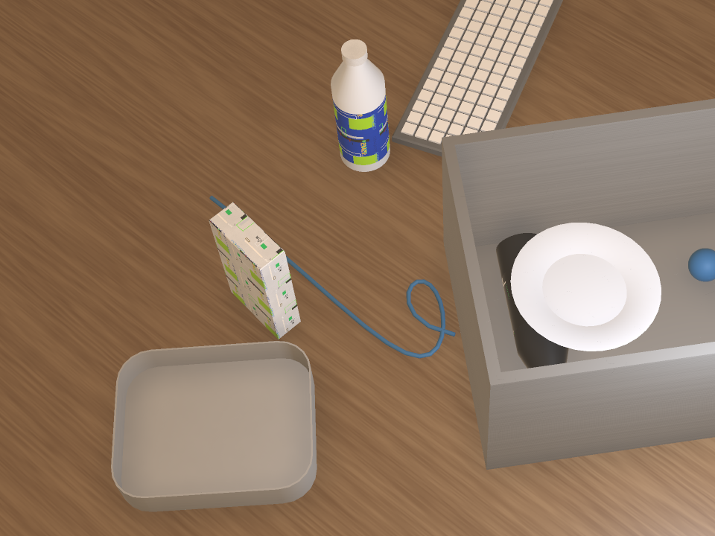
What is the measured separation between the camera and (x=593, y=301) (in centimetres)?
143.6

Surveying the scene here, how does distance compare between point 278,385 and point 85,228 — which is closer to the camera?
point 278,385

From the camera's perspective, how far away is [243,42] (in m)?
1.751

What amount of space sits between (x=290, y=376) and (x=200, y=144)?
1.204 feet

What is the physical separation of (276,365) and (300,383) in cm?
3.7

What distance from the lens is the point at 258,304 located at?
1.474 meters

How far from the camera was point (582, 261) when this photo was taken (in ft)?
4.803

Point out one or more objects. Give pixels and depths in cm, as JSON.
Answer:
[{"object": "plate", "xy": [585, 286], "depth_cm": 144.6}]

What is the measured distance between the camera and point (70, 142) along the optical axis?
1.683 meters

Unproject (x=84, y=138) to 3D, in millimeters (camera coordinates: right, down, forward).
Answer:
(-363, -173, 1686)

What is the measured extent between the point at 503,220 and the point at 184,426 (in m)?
0.446

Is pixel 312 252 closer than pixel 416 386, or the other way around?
pixel 416 386

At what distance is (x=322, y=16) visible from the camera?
69.49 inches

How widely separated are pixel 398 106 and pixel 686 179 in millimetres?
398

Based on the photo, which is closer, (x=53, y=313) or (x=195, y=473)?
(x=195, y=473)

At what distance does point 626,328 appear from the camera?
4.623 ft

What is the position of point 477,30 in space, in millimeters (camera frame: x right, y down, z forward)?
(162, -320, 1711)

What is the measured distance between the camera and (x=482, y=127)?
162.8 centimetres
